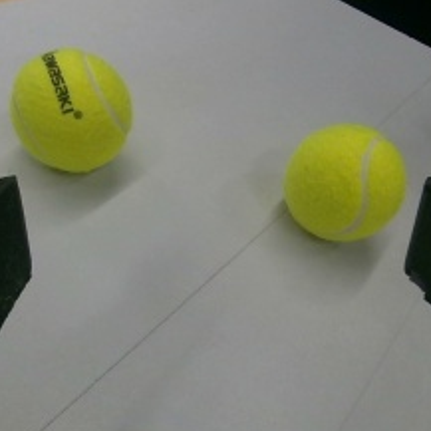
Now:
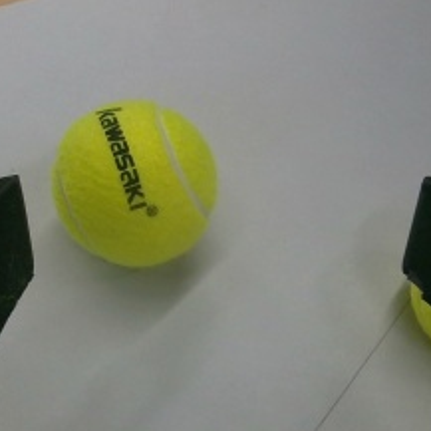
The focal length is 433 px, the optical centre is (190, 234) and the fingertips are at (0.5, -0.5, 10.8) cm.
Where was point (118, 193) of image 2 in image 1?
[53, 102]
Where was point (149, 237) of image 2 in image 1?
[77, 135]
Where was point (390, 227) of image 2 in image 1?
[280, 160]
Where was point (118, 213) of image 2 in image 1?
[54, 116]
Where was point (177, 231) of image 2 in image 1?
[98, 133]
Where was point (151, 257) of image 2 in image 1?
[83, 159]
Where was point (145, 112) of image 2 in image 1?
[75, 53]
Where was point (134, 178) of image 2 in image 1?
[64, 91]
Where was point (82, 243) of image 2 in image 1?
[31, 148]
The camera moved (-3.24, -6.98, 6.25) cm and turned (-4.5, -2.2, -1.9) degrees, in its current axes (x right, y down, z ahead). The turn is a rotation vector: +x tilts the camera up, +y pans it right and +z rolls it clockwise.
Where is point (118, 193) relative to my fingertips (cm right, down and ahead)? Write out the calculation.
Same point in image 1: (53, 102)
Lens distortion: small
With the camera's turn undone = (53, 102) rotated by (4.5, 2.2, 1.9) degrees = (73, 61)
Parallax in y = 61 - 193 = -132 px
Pixels from centre = 61 - 234 = -173 px
Depth = (focal length × move down - pixels from centre × move ahead) / parallax = (433 × (-6.98) - (-173) × 6.25) / (-132) = (-3022.34 - (-1081.25)) / (-132) = -1941.09 / (-132) = 14.7 cm
Right of the camera = (x - centre x) × depth / focal length = (118 - 190) × 14.7 / 433 = -2.4 cm
Down from the camera = (y - centre y) × depth / focal length = (193 - 234) × 14.7 / 433 = -1.4 cm
Offset = (right, down, depth) - fingertips = (-2.4, -1.4, 14.7) - (0.5, -0.5, 10.8) = (-2.9, -0.9, 3.9) cm
Between the fingers? no
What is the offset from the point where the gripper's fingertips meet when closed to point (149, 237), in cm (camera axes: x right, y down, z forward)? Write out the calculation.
Same point in image 1: (77, 135)
Lens distortion: small
With the camera's turn undone = (77, 135) rotated by (4.5, 2.2, 1.9) degrees = (96, 96)
Parallax in y = 96 - 237 = -141 px
Pixels from centre = 96 - 234 = -138 px
Depth = (focal length × move down - pixels from centre × move ahead) / parallax = (433 × (-6.98) - (-138) × 6.25) / (-141) = (-3022.34 - (-862.5)) / (-141) = -2159.84 / (-141) = 15.3 cm
Right of the camera = (x - centre x) × depth / focal length = (149 - 190) × 15.3 / 433 = -1.4 cm
Down from the camera = (y - centre y) × depth / focal length = (237 - 234) × 15.3 / 433 = 0.1 cm
Offset = (right, down, depth) - fingertips = (-1.4, 0.1, 15.3) - (0.5, -0.5, 10.8) = (-1.9, 0.6, 4.5) cm
Between the fingers? no
